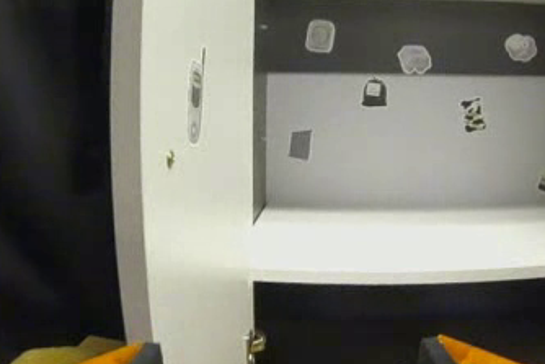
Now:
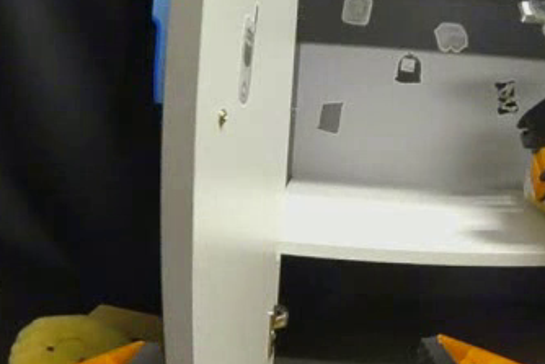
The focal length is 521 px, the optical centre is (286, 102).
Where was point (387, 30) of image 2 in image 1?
[351, 55]
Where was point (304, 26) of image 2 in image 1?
[265, 57]
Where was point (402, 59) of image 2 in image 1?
[367, 83]
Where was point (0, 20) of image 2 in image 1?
out of view
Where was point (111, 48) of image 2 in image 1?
[84, 84]
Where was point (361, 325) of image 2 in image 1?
[344, 346]
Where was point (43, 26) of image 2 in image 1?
[16, 65]
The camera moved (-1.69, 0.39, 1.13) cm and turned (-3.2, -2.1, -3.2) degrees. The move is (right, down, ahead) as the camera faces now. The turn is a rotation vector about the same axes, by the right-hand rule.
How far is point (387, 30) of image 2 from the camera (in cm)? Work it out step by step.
Same point in image 1: (351, 55)
Lens distortion: too large to triangulate
Depth by eye ≈ 71.0 cm
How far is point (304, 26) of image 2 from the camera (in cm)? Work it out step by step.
Same point in image 1: (265, 57)
Lens distortion: too large to triangulate
Depth by eye ≈ 72.5 cm
